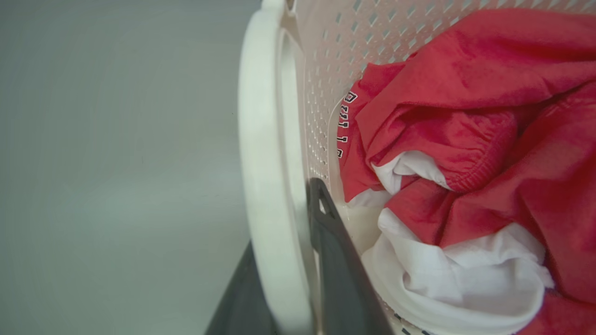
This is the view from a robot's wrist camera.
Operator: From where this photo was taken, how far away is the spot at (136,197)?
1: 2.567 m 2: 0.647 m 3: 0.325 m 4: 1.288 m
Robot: 3
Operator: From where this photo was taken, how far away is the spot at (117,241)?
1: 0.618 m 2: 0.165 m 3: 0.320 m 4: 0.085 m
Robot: 3
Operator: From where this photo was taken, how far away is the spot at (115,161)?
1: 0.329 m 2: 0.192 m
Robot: 1
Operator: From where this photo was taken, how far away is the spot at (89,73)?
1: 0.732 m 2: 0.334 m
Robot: 2
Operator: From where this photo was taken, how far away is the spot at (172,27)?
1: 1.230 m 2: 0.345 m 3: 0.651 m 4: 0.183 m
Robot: 2
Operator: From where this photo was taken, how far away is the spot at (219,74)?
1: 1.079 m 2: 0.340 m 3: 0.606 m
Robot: 2
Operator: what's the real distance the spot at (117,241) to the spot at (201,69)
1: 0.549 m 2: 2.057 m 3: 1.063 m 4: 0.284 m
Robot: 4
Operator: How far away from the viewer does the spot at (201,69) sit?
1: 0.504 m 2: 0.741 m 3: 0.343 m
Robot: 3
